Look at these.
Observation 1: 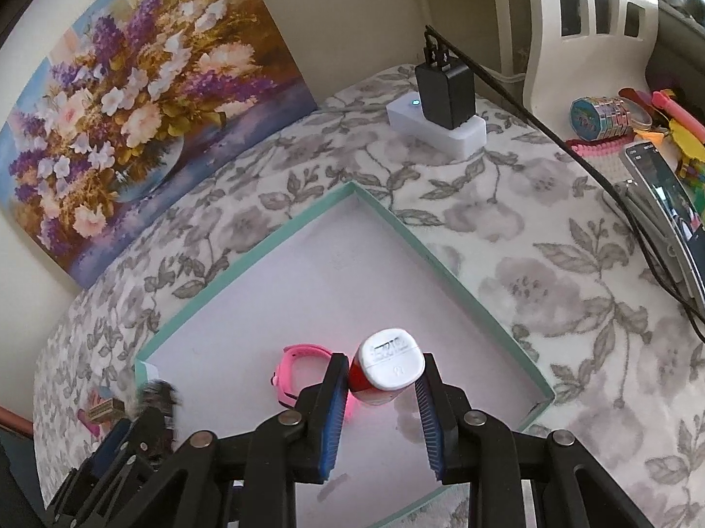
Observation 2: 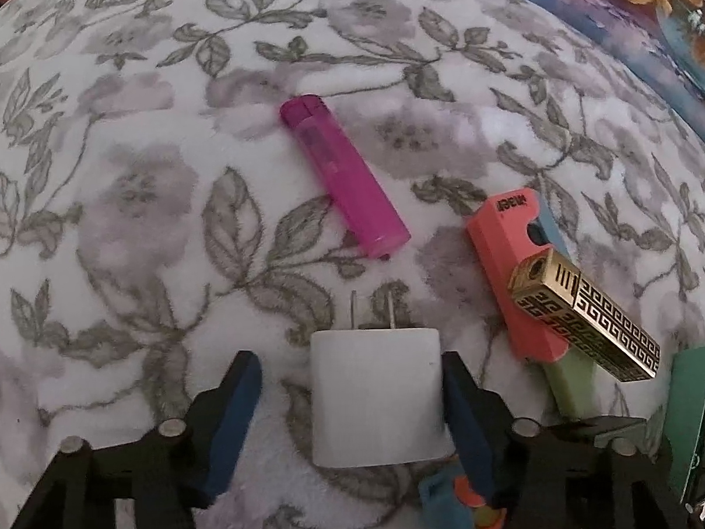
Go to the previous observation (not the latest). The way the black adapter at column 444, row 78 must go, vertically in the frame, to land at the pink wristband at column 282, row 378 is down.
